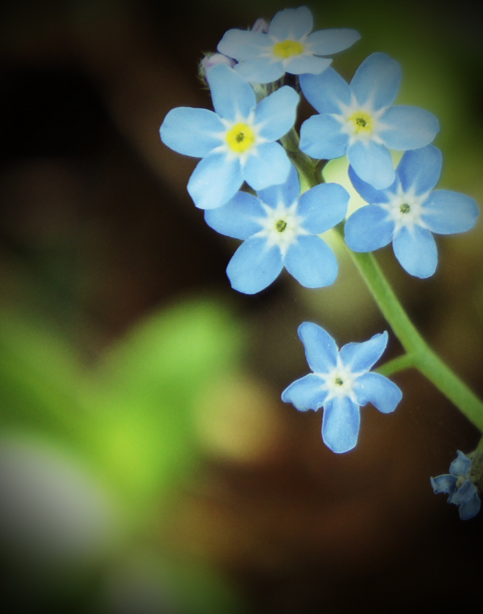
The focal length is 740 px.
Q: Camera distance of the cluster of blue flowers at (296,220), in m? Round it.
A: 0.04 metres
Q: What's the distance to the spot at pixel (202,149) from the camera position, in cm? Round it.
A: 4 centimetres
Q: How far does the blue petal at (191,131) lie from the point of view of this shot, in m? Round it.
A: 0.04 metres
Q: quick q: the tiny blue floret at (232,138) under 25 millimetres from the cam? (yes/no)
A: no
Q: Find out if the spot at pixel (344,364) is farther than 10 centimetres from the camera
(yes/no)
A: no
